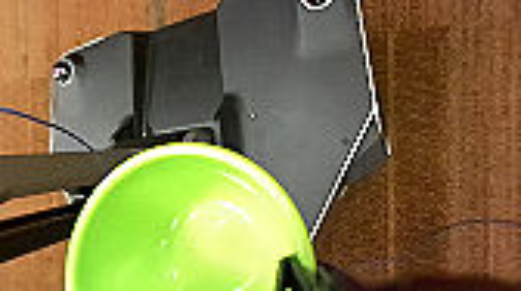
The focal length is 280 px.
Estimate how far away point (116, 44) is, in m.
0.568
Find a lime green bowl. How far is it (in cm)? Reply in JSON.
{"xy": [190, 224], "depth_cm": 17.1}
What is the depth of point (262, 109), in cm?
44.5
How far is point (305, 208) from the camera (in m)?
0.400
